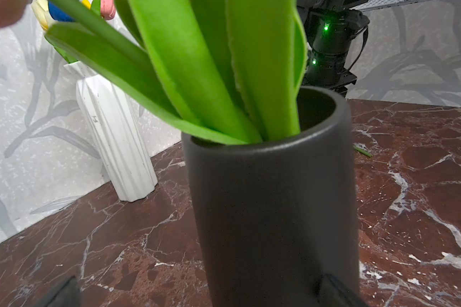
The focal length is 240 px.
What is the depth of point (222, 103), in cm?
7.4
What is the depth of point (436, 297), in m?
0.22
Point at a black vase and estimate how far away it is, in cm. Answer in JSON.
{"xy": [273, 193], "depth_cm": 7.9}
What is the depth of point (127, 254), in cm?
34.9
